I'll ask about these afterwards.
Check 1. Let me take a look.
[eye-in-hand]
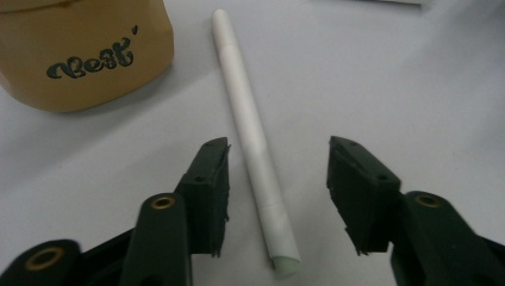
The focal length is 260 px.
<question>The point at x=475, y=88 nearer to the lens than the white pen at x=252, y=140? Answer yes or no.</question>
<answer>no</answer>
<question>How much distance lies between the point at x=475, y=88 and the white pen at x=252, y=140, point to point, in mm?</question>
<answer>approx. 153 millimeters</answer>
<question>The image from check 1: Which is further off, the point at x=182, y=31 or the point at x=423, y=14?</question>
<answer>the point at x=423, y=14</answer>
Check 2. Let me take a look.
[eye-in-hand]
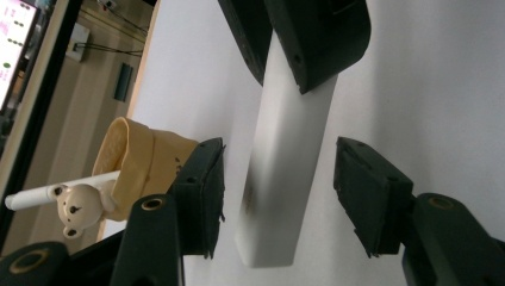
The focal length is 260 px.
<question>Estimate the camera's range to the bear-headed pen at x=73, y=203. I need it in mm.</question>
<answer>approx. 156 millimeters</answer>
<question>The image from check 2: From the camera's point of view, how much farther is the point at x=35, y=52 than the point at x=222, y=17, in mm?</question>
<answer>approx. 923 millimeters</answer>
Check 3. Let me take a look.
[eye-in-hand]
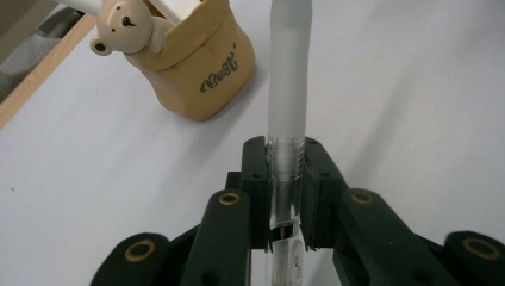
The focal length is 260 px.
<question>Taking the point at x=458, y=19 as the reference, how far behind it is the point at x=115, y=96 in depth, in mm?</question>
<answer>approx. 83 millimeters</answer>
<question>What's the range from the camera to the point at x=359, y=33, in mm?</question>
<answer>approx. 195 millimeters</answer>
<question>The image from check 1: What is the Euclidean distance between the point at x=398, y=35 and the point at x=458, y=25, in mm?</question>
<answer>approx. 53 millimeters</answer>
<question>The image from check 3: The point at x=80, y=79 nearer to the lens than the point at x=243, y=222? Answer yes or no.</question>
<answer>no</answer>
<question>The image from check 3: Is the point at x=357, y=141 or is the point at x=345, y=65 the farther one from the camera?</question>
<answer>the point at x=345, y=65</answer>
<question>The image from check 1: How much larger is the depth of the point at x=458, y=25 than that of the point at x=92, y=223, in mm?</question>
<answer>approx. 75 millimeters</answer>
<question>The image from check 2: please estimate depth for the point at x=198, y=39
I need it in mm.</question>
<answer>approx. 316 millimeters</answer>
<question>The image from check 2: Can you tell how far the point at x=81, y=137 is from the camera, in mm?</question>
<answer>approx. 1174 millimeters</answer>
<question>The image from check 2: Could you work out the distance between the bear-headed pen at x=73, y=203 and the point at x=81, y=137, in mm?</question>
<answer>approx. 1221 millimeters</answer>
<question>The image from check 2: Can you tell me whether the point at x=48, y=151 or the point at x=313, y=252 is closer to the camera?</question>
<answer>the point at x=313, y=252</answer>
